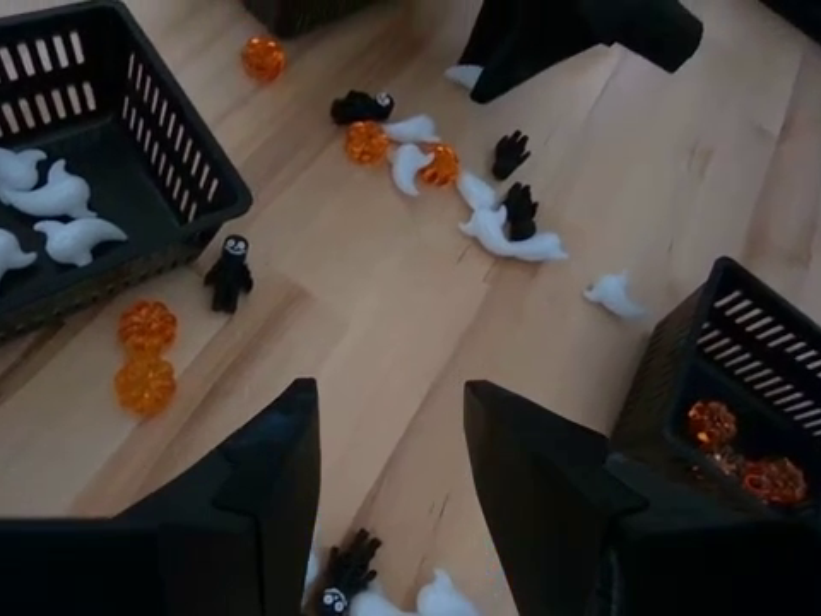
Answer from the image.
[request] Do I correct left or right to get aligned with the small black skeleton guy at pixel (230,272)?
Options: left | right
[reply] left
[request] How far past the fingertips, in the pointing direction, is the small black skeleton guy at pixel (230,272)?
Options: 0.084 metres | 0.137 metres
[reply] 0.137 metres
